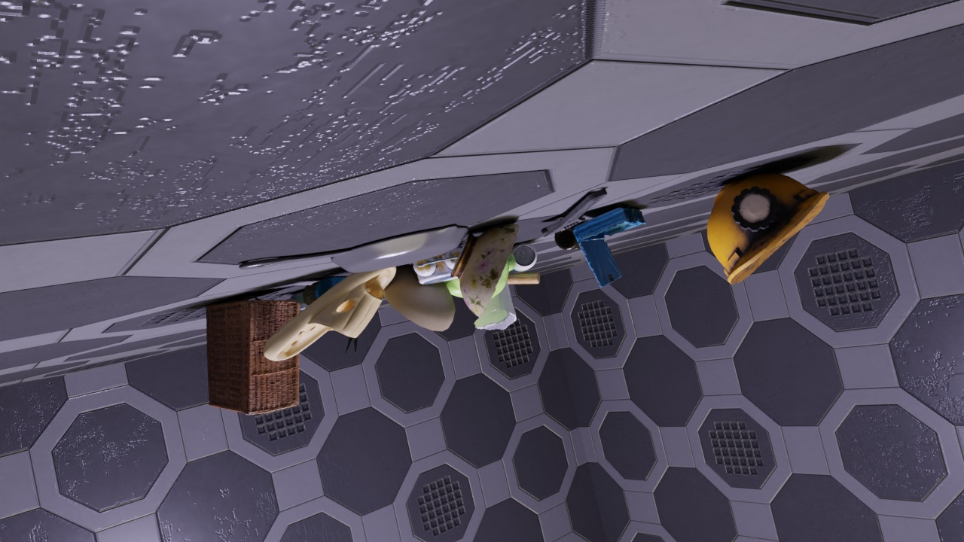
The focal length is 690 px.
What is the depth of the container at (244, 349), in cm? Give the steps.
Endpoints: (252, 300), (252, 414)
True span ≈ 19.6 cm
Span in pixels = 414 - 300 = 114 px
Depth = focal length * true span / span in pixels = 690 * 19.6 / 114 = 118.6 cm
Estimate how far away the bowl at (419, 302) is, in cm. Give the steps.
Endpoints: (384, 288), (452, 322)
True span ≈ 13.3 cm
Span in pixels = sqrt((452 - 384)^2 + (322 - 288)^2) = 76 px
Depth = focal length * true span / span in pixels = 690 * 13.3 / 76 = 120.8 cm
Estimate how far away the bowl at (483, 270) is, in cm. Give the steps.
Endpoints: (513, 223), (474, 314)
True span ≈ 14.4 cm
Span in pixels = sqrt((513 - 474)^2 + (314 - 223)^2) = 99 px
Depth = focal length * true span / span in pixels = 690 * 14.4 / 99 = 100.4 cm
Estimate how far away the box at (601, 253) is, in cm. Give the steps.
Endpoints: (582, 253), (646, 221)
True span ≈ 12.3 cm
Span in pixels = sqrt((646 - 582)^2 + (253 - 221)^2) = 72 px
Depth = focal length * true span / span in pixels = 690 * 12.3 / 72 = 117.9 cm
